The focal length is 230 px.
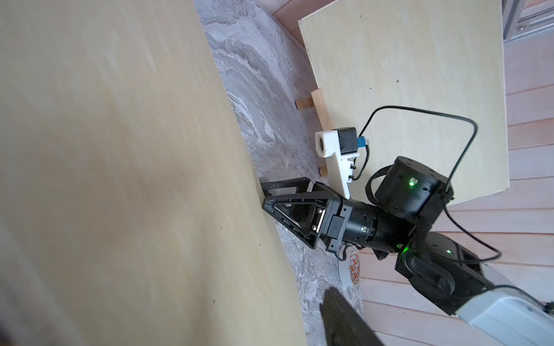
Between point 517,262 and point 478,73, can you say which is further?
point 517,262

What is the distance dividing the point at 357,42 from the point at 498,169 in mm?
364

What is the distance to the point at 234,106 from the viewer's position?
32.0 cm

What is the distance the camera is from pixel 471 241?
24.85 inches

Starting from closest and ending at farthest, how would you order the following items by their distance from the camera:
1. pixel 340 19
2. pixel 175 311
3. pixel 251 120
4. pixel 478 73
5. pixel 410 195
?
pixel 175 311, pixel 410 195, pixel 251 120, pixel 340 19, pixel 478 73

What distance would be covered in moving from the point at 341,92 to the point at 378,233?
0.814ft

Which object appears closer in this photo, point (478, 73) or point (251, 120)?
point (251, 120)

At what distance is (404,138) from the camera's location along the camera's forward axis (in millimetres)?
475

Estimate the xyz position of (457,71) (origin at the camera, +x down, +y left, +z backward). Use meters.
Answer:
(-0.163, -0.304, -0.422)

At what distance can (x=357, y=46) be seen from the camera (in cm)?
40.8

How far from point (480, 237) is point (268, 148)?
1.965 feet

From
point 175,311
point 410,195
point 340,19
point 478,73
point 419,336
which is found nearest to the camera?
point 175,311

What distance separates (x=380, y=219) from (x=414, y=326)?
548 millimetres

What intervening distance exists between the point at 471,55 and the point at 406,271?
351 mm

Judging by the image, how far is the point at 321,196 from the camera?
0.923 ft

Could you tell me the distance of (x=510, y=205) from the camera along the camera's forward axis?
0.603 meters

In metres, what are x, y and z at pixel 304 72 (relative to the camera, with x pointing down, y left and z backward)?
(-0.211, -0.058, -0.519)

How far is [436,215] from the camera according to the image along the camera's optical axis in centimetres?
30.4

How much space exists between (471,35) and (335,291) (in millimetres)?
490

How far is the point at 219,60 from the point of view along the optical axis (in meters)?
0.307

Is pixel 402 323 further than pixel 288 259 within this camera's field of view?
Yes

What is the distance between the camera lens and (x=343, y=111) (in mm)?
455

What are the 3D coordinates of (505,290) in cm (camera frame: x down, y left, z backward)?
(11.9, -24.6, -28.0)
